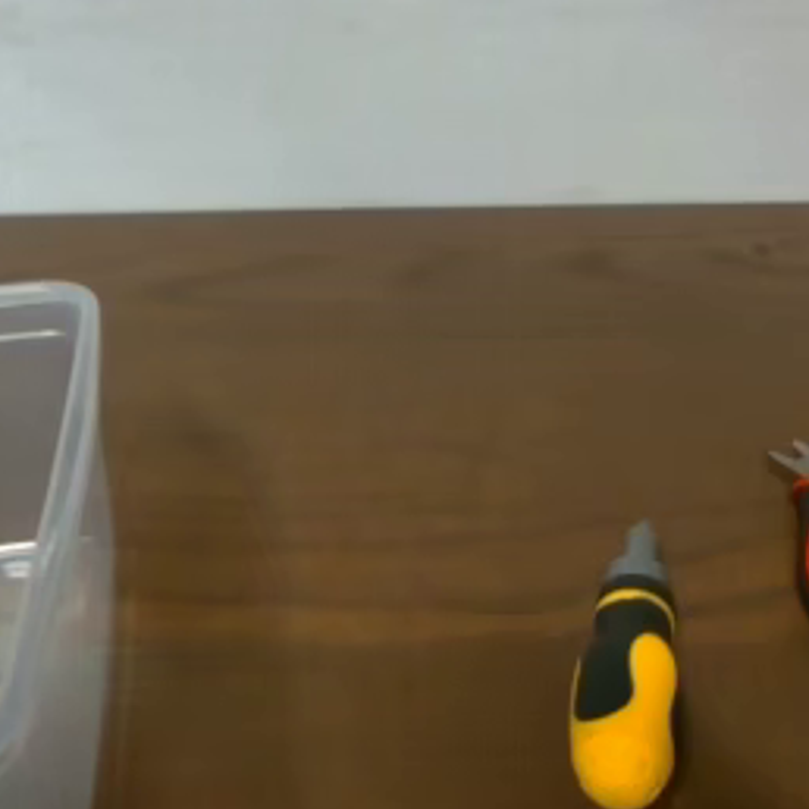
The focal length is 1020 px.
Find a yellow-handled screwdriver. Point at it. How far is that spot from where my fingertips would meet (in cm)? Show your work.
Where the fingertips would meet: at (430, 717), depth ~ 9.5 cm
Yellow-handled screwdriver: at (625, 672), depth ~ 27.3 cm
Ahead = object depth - fingertip depth = 27.3 - 9.5 = 17.8 cm
Right of the fingertips ~ 5.2 cm
Down from the fingertips ~ 5.3 cm
Distance = sqrt(ahead**2 + right**2 + down**2) = sqrt(17.8**2 + 5.2**2 + 5.3**2) = 19.3 cm
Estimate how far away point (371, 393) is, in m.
0.446
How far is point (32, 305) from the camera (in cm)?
30.3
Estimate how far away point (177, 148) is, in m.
0.590
